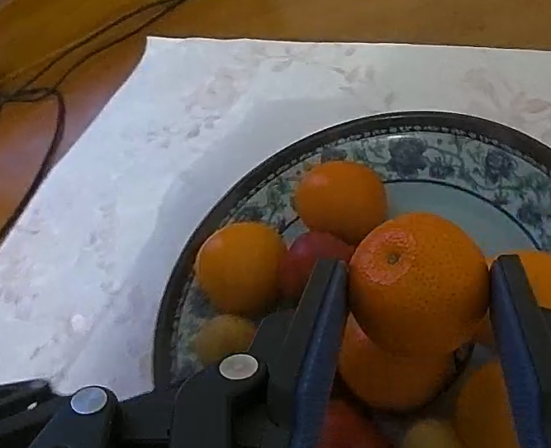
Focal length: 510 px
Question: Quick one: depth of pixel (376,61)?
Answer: 275 mm

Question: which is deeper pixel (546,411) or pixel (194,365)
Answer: pixel (194,365)

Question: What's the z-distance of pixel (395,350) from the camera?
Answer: 117 mm

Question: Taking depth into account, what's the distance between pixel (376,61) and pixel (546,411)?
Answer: 242 mm

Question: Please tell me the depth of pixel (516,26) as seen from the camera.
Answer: 246 mm

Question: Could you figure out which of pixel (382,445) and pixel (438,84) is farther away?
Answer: pixel (438,84)

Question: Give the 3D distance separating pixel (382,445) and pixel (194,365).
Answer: 88 mm

